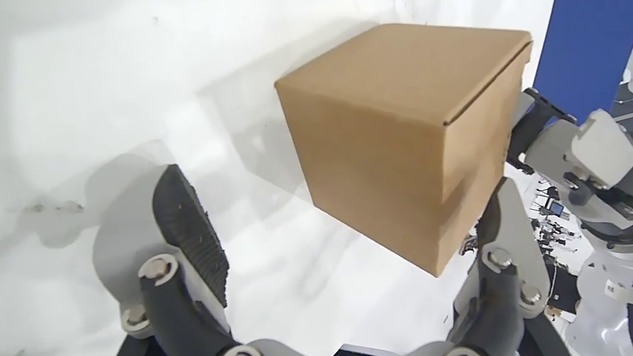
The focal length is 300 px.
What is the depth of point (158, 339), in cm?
6.7
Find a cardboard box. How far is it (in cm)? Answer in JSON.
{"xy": [399, 120], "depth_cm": 9.0}
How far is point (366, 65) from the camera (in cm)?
12.0
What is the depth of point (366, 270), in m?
0.265
